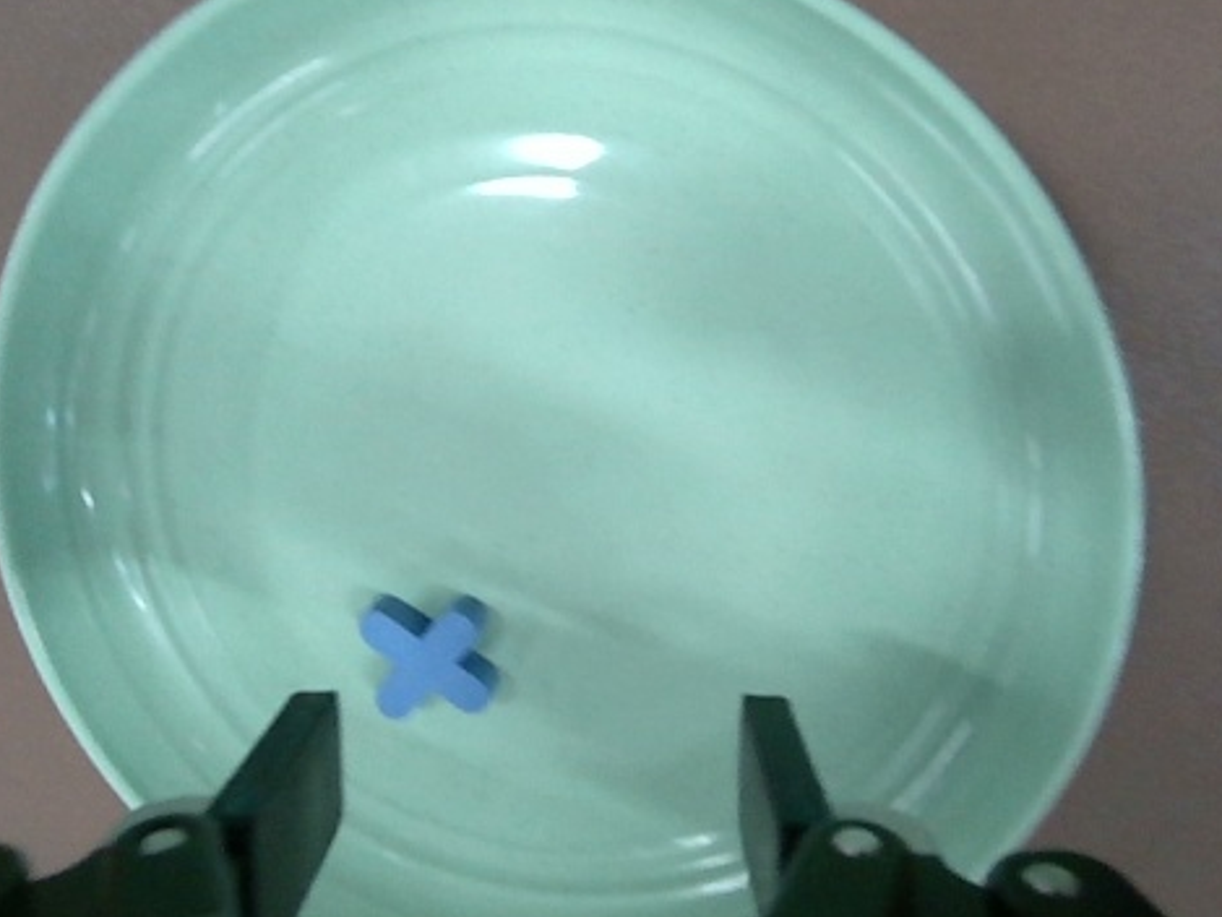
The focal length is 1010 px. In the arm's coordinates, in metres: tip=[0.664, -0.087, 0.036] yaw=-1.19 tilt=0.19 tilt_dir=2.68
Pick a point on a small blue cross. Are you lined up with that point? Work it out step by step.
Small blue cross: at (433, 655)
Spot straight below the gripper: (573, 670)
Gap right in the image ≈ -0.027 m
Gap up in the image ≈ 0.005 m
Image right, in the arm's axes = (cos(yaw), sin(yaw)) = (cos(-1.19), sin(-1.19)) = (0.372, -0.928)
Image up, in the arm's axes = (-sin(yaw), cos(yaw)) = (0.928, 0.372)
Move = gap right × image right + gap up × image up = -0.027 × (0.372, -0.928) + 0.005 × (0.928, 0.372) = (-0.005, 0.027) m
Goal = tip + move = (0.664, -0.087) + (-0.005, 0.027) = (0.659, -0.060) m
Length of the move = √((-0.005)² + 0.027²) = 0.027 m
Lined up (within 0.02 m)? 0.027 ≥ 0.02, so no
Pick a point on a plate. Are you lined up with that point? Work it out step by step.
Plate: at (902, 332)
Spot straight below the gripper: (573, 670)
Gap right in the image ≈ 0.059 m
Gap up in the image ≈ 0.068 m
Image right, in the arm's axes = (cos(yaw), sin(yaw)) = (cos(-1.19), sin(-1.19)) = (0.372, -0.928)
Image up, in the arm's axes = (-sin(yaw), cos(yaw)) = (0.928, 0.372)
Move = gap right × image right + gap up × image up = 0.059 × (0.372, -0.928) + 0.068 × (0.928, 0.372) = (0.085, -0.029) m
Goal = tip + move = (0.664, -0.087) + (0.085, -0.029) = (0.749, -0.116) m
Length of the move = √(0.085² + (-0.029)²) = 0.090 m
Lined up (within 0.02 m)? 0.090 ≥ 0.02, so no
